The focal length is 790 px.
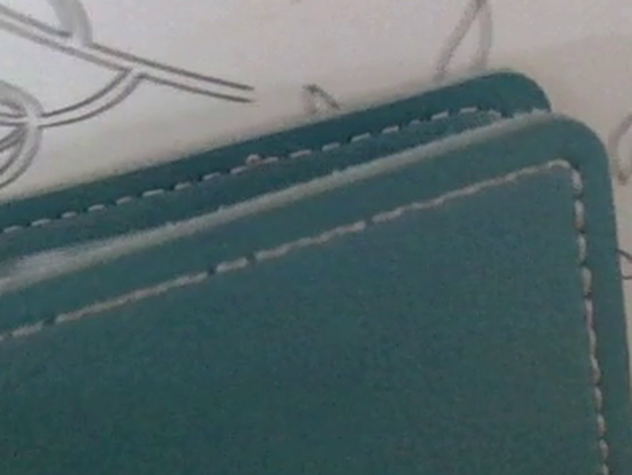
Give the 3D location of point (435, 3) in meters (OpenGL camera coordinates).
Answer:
(0.012, 0.023, -0.076)

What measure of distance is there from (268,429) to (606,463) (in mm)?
31

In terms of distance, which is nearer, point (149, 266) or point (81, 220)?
point (149, 266)

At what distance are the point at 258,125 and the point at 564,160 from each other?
0.03 m

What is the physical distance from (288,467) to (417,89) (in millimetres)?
38

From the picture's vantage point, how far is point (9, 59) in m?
0.08

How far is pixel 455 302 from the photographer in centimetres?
6.1

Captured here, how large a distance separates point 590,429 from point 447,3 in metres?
0.04

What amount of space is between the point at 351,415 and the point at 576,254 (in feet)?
0.07

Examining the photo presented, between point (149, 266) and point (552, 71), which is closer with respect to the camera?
point (149, 266)

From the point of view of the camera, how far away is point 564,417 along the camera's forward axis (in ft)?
0.22

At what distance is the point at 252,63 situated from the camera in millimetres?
77

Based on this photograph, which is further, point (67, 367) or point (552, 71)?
point (552, 71)

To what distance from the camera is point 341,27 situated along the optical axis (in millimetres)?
76

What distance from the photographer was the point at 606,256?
0.208 ft

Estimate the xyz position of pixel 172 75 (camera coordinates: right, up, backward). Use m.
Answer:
(-0.014, 0.016, -0.078)

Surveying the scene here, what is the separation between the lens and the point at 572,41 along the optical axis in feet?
0.25

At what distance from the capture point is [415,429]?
6.4cm

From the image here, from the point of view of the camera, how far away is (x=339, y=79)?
7.8cm

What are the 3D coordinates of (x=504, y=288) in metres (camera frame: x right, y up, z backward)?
(0.015, -0.004, -0.062)

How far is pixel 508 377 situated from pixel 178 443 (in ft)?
0.09
